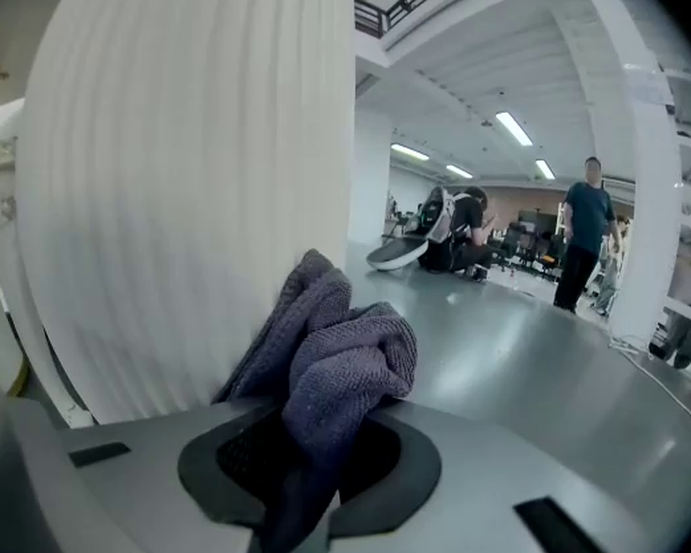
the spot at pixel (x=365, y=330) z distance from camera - 8.9 centimeters
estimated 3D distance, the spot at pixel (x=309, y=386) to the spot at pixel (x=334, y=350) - 1.8 centimeters
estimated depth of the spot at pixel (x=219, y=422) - 5.3 centimeters
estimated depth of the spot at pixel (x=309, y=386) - 6.9 centimeters
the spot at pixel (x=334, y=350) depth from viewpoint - 8.0 centimeters
